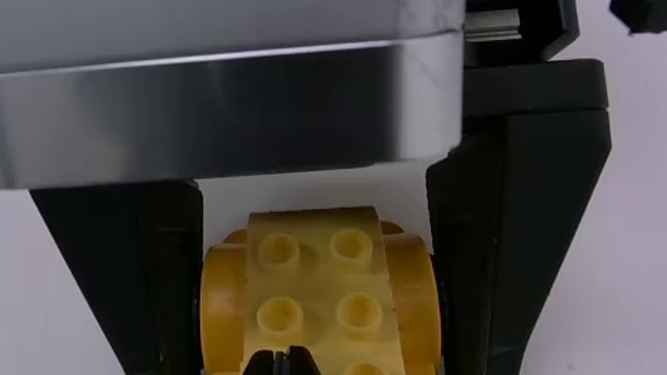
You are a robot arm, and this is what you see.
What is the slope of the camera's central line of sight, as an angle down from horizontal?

49 degrees

